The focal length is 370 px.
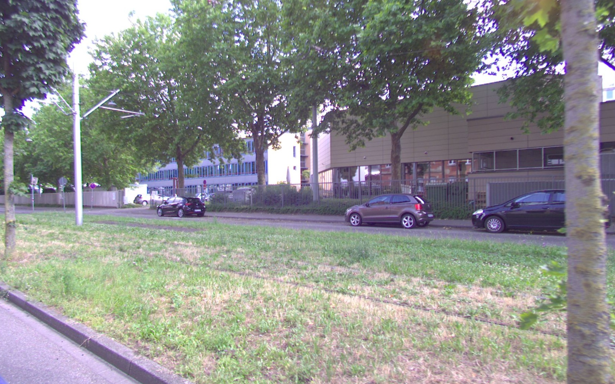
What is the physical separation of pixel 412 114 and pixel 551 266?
1693 cm

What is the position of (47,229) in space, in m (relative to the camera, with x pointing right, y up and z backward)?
(-11.28, -1.60, -15.56)

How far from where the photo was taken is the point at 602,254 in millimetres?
7976

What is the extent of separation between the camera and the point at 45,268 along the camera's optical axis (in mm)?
6812

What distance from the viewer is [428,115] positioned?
2699 cm

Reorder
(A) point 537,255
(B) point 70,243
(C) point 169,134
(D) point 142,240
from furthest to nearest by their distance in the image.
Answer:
(C) point 169,134, (D) point 142,240, (B) point 70,243, (A) point 537,255

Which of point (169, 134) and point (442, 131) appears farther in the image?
point (169, 134)

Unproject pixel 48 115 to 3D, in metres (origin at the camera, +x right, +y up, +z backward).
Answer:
(-27.38, 7.90, -37.99)

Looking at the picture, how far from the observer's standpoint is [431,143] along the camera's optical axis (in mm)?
26778

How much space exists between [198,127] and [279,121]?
22.8ft

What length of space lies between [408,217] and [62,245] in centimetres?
1219

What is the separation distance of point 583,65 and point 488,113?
25350mm

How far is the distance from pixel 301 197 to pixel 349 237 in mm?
14145

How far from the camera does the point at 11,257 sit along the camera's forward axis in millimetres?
7629

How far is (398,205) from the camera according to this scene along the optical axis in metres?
15.6

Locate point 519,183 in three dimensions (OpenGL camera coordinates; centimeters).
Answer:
(938, 36, -1698)

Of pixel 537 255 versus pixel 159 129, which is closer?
pixel 537 255

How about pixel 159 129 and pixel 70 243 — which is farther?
pixel 159 129

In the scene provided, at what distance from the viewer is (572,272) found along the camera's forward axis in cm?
603

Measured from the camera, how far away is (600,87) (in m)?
1.82

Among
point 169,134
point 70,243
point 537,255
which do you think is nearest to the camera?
point 537,255

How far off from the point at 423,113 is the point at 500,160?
588 centimetres

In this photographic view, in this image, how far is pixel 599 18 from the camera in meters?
1.72
